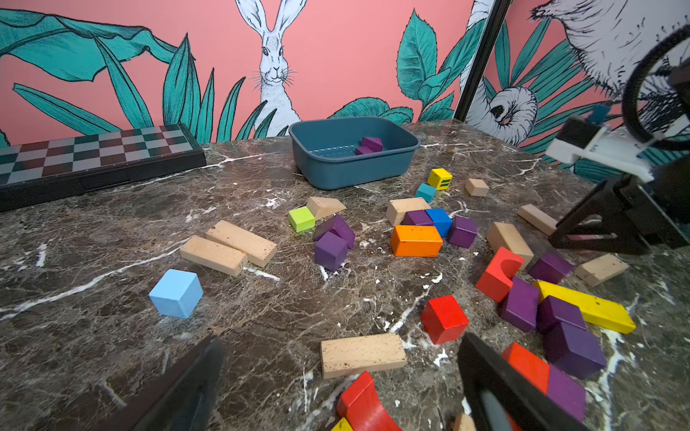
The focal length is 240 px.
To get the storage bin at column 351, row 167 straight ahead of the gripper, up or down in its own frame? Down.
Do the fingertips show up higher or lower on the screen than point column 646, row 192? Lower.
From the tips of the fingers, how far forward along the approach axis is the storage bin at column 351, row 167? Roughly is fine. Approximately 34 centimeters.
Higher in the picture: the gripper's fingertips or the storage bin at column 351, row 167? The storage bin at column 351, row 167.
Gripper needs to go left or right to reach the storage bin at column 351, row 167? Right.
